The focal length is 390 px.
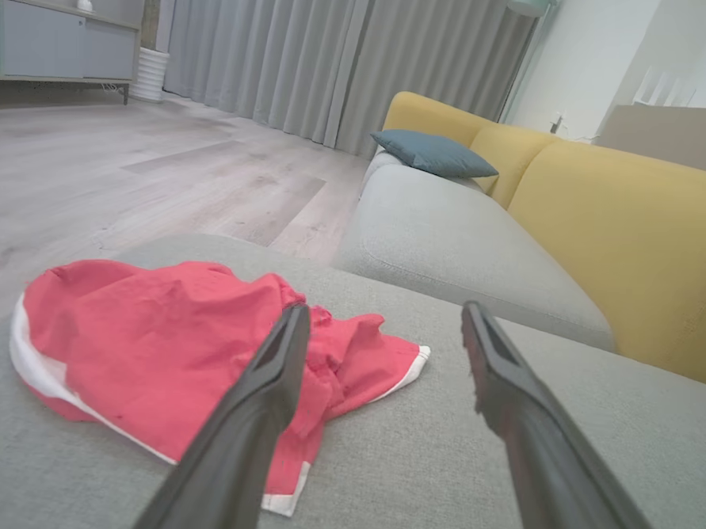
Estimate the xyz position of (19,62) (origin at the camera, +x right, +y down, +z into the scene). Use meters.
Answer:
(-1.566, -0.952, 1.894)

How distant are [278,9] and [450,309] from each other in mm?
3750

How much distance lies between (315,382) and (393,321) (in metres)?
0.191

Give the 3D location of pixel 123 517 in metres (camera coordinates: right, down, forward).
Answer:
(-0.115, 0.127, 0.191)

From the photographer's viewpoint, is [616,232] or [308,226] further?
[308,226]

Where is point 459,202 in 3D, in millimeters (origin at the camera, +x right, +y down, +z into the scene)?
(341, -198, 1221)

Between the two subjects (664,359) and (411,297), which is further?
(664,359)

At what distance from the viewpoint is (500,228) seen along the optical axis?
105.9 centimetres

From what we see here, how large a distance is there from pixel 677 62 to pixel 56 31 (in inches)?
115.91

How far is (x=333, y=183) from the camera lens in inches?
99.12

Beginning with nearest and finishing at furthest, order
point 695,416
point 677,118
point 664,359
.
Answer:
point 695,416 < point 664,359 < point 677,118

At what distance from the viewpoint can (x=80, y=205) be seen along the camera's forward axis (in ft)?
4.186

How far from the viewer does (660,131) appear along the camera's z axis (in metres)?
1.304

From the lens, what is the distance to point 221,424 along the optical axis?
0.231ft

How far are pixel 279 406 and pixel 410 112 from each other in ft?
9.981

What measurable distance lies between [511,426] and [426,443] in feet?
0.732

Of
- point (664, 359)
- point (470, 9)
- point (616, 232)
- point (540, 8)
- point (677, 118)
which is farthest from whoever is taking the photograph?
point (470, 9)

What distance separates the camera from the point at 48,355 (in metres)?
0.253

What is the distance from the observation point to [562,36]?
2.534 meters

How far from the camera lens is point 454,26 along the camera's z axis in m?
3.351

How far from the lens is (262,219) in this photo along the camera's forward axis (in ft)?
5.222

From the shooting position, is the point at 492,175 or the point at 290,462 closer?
the point at 290,462

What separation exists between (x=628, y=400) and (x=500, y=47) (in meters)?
3.756
